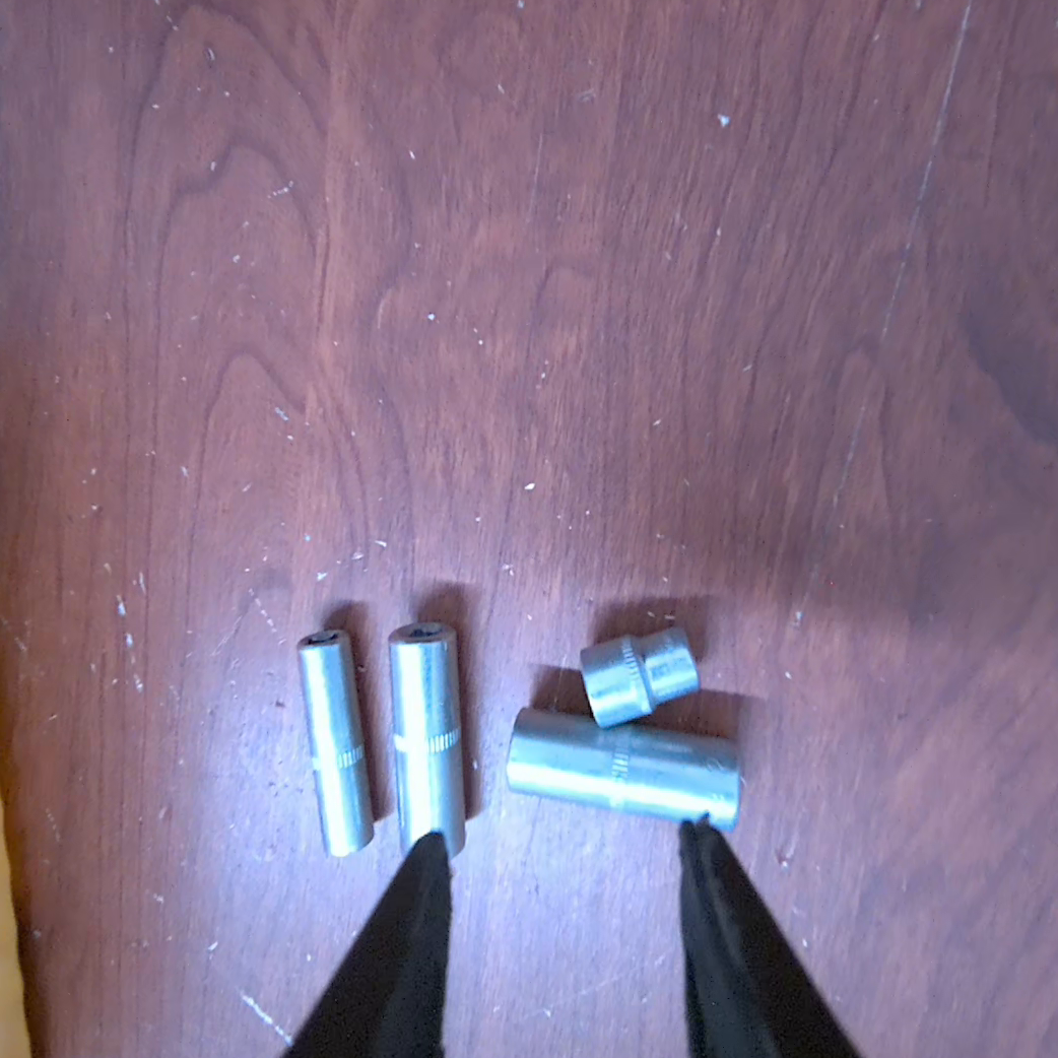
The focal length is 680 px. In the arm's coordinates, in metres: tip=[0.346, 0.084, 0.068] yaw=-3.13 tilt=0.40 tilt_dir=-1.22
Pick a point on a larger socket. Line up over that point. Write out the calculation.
Larger socket: at (623, 767)
Where the gripper would land: (617, 735)
Offset right in the image ≈ 0.002 m
Offset up in the image ≈ -0.005 m
Image right, in the arm's axes = (cos(yaw), sin(yaw)) = (cos(-3.13), sin(-3.13)) = (-1.000, -0.012)
Image up, in the arm's axes = (-sin(yaw), cos(yaw)) = (0.012, -1.000)
Move = offset right · image right + offset up · image up = 0.002 · (-1.000, -0.012) + (-0.005) · (0.012, -1.000) = (-0.002, 0.005) m
Goal = tip + move = (0.346, 0.084) + (-0.002, 0.005) = (0.344, 0.089) m
Distance to move = √((-0.002)² + 0.005²) = 0.005 m
Already lined up (within 0.02 m)? 0.005 < 0.02, so yes
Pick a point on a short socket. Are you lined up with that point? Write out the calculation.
Short socket: at (641, 688)
Where the gripper would land: (617, 735)
Offset right in the image ≈ 0.005 m
Offset up in the image ≈ 0.010 m
Image right, in the arm's axes = (cos(yaw), sin(yaw)) = (cos(-3.13), sin(-3.13)) = (-1.000, -0.012)
Image up, in the arm's axes = (-sin(yaw), cos(yaw)) = (0.012, -1.000)
Move = offset right · image right + offset up · image up = 0.005 · (-1.000, -0.012) + 0.010 · (0.012, -1.000) = (-0.005, -0.010) m
Goal = tip + move = (0.346, 0.084) + (-0.005, -0.010) = (0.341, 0.074) m
Distance to move = √((-0.005)² + (-0.010)²) = 0.011 m
Lined up (within 0.02 m)? 0.011 < 0.02, so yes
